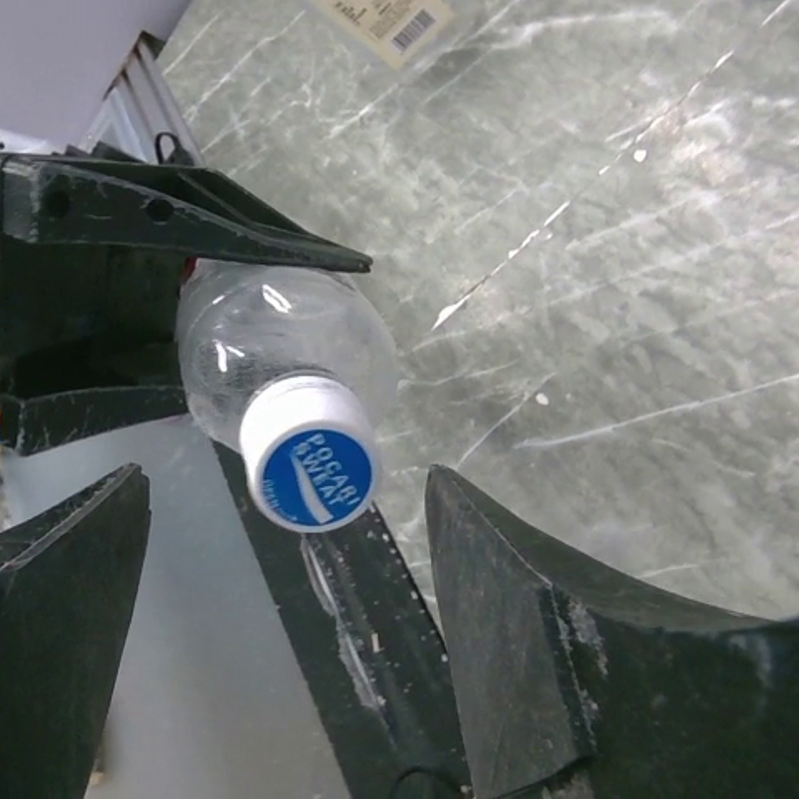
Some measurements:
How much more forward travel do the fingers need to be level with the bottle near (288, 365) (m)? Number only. 0.034
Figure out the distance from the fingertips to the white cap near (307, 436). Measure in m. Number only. 0.018
